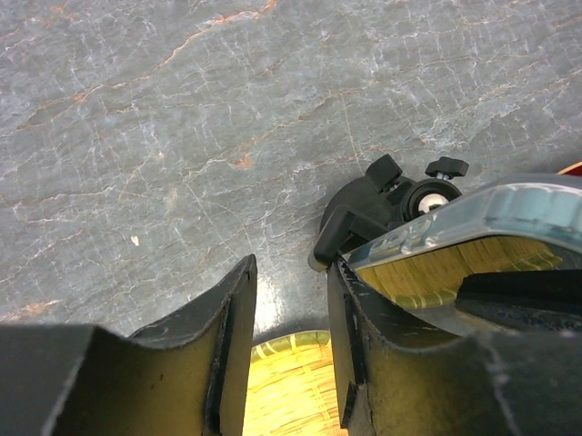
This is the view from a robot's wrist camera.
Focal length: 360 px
Okay, how far behind pixel <303, 357> does pixel <70, 76> sit? Reply in plain English.
Answer:
The distance from the camera to pixel <70, 76> exceeds that to pixel <303, 357> by 2.5 inches.
Camera-to-pixel <390, 188> range? Reply in plain English.
Answer:
Pixel <390, 188> has a depth from the camera of 7.1 inches.
Straight-line distance, pixel <147, 185> to pixel <57, 320>? Reply in plain English.
Answer:
The Euclidean distance from pixel <147, 185> to pixel <57, 320> measures 6.0 inches.
What is the depth value of pixel <147, 185>? Reply in plain English.
Answer:
The depth of pixel <147, 185> is 13.4 inches.
how far is it pixel <70, 76> to pixel <390, 188>
Reply in plain English.
Answer:
The vector from pixel <70, 76> to pixel <390, 188> has a length of 13.9 inches.
Please tell me the depth of pixel <551, 161> as seen from the camera. Reply in plain English.
Answer:
The photo places pixel <551, 161> at a depth of 12.7 inches.
